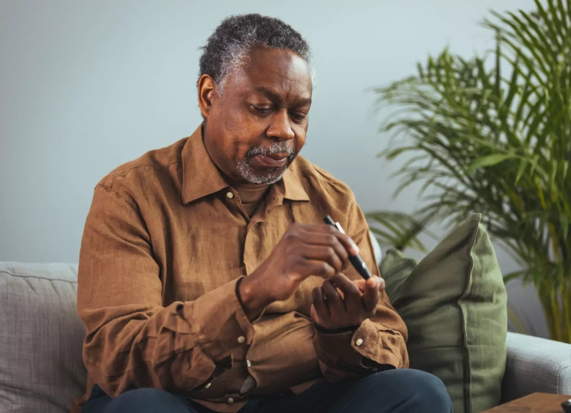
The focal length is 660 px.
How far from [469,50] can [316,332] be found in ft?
5.79

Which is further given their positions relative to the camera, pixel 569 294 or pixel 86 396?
pixel 569 294

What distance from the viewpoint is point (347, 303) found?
3.74 feet

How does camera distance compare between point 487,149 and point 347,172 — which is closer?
point 487,149

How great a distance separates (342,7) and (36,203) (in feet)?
4.04

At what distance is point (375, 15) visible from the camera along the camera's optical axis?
242 centimetres

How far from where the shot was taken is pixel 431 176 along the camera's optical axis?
2486 millimetres

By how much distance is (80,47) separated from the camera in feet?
6.13

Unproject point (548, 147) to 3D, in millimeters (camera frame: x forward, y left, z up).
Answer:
(2047, -810, 182)

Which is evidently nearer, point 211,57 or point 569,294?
point 211,57

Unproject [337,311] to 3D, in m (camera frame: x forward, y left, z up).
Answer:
(1.16, -0.09, -0.18)

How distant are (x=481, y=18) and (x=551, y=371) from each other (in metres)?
1.68

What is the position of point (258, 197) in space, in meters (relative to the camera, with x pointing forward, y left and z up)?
(1.43, 0.06, 0.02)

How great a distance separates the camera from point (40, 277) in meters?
1.51

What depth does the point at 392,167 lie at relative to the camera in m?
2.53

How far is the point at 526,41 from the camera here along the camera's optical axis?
2.06 metres

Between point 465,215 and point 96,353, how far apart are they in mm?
1427

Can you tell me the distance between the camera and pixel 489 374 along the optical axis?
142cm

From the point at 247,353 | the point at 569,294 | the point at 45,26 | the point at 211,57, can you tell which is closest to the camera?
the point at 247,353

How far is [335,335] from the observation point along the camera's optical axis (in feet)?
3.89

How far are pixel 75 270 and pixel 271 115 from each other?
66cm

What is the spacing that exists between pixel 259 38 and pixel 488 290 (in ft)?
2.44

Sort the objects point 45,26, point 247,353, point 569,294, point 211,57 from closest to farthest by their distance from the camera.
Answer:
point 247,353
point 211,57
point 45,26
point 569,294
